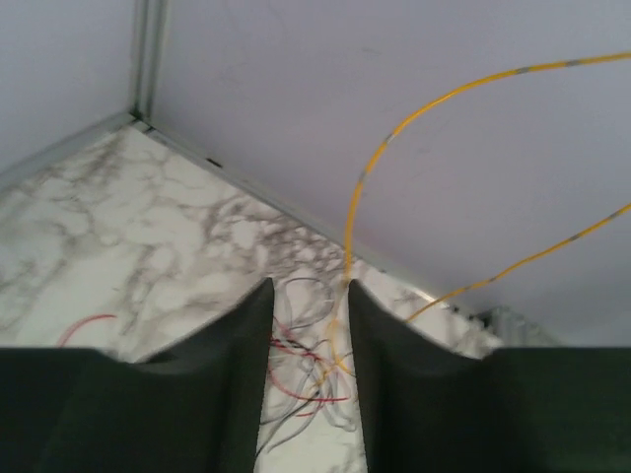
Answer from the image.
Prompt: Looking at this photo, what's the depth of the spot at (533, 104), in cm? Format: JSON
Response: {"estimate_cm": 48.6}

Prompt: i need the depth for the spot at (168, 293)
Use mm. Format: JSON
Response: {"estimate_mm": 455}

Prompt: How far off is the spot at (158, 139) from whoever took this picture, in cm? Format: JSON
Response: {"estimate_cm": 64.0}

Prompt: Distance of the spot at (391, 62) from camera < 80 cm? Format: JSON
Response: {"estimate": true}

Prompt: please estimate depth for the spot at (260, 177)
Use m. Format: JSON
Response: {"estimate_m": 0.698}

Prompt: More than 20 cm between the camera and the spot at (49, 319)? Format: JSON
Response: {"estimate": true}

